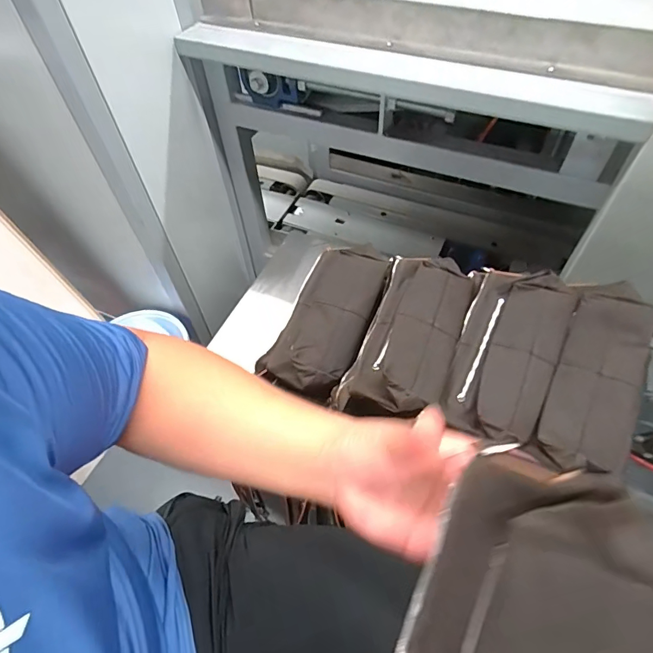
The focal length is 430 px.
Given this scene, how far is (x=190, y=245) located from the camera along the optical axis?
1157 mm

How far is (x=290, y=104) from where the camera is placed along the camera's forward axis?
848 mm

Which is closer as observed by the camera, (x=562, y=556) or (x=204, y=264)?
(x=562, y=556)

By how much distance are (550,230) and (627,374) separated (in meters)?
0.83

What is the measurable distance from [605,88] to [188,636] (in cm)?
82.7

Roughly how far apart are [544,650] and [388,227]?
49.05 inches

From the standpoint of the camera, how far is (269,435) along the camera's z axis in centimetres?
33.6

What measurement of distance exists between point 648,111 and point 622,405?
393 mm

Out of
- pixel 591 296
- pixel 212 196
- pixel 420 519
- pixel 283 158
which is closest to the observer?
pixel 420 519

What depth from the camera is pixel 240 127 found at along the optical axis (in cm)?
93.2

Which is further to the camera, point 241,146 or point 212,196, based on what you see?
point 212,196

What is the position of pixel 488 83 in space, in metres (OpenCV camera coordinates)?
(0.256, -0.384, 0.678)

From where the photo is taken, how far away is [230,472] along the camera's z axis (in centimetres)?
34.4

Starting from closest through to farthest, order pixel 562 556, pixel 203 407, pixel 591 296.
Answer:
pixel 562 556 → pixel 203 407 → pixel 591 296

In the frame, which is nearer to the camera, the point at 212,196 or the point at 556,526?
the point at 556,526

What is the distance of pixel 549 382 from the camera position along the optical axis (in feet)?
1.70

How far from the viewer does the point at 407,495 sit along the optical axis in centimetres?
29.4

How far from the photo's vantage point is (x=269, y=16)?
0.78 m

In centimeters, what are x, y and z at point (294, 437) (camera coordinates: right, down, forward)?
(-2.5, 8.6, 33.2)

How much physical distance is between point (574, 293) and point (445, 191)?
0.85 m

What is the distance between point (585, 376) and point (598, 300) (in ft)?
0.33

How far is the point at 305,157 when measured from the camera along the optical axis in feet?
4.88

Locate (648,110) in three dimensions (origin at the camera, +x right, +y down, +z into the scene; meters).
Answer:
(0.426, -0.286, 0.567)
